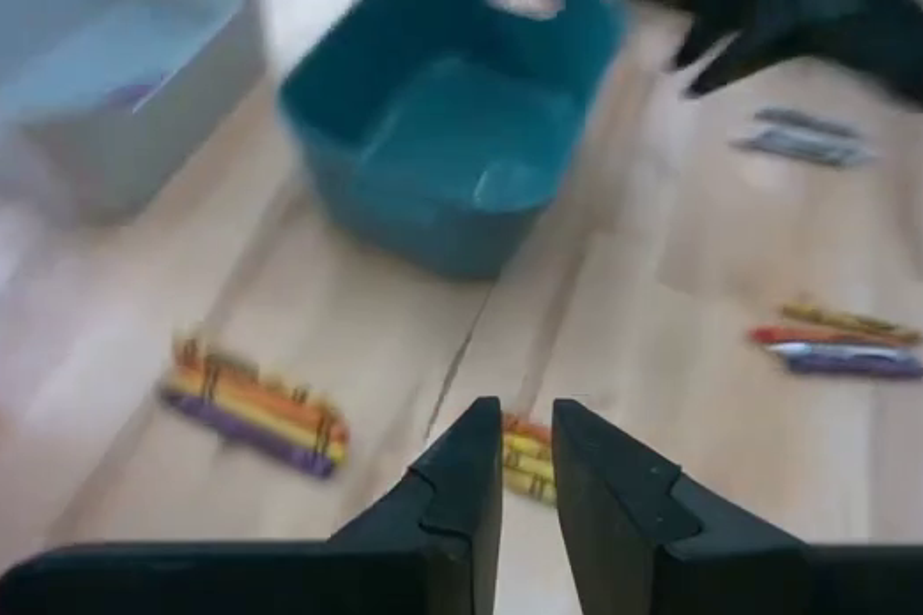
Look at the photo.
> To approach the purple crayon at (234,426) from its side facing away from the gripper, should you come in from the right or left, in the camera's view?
Left
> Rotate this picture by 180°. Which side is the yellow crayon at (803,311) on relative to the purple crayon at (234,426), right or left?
Left
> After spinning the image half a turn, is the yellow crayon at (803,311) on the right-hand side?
No
